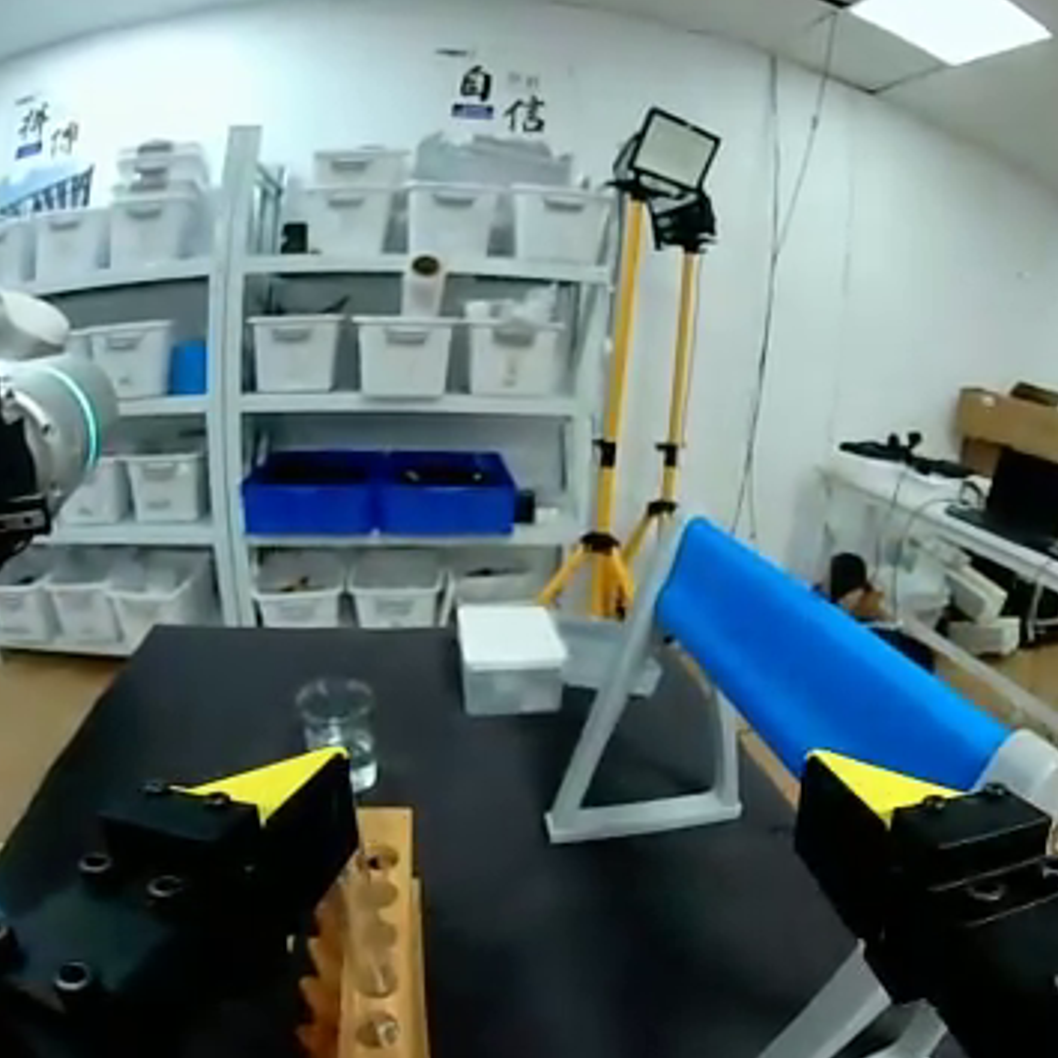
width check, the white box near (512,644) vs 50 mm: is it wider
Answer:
yes
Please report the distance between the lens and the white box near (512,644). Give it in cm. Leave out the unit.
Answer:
64.9
